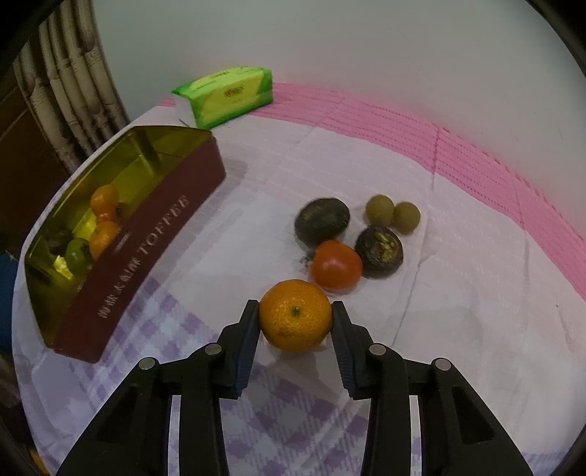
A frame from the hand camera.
Input: The red tomato @ column 336, row 266 width?
[A] 3.1 cm
[B] 1.7 cm
Output: [A]
Input: Could you check which is nearer to the camera, the green fruit @ column 379, row 207 or the red tomato @ column 336, row 266?
[A] the green fruit
[B] the red tomato
Output: [B]
Input: Estimate how far from the lens the dark round fruit @ column 379, row 248 is.
[A] 14.3 cm
[B] 25.8 cm
Output: [A]
